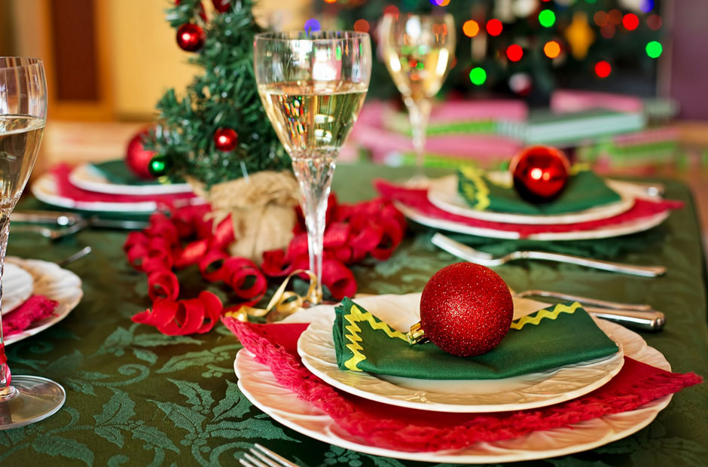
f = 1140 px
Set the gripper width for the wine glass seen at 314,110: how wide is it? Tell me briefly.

Looks like 2.7 inches.

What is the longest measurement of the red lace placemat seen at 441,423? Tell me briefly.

close to 11.0 inches

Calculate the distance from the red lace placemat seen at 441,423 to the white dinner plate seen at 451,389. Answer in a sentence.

The distance is about 1.4 inches.

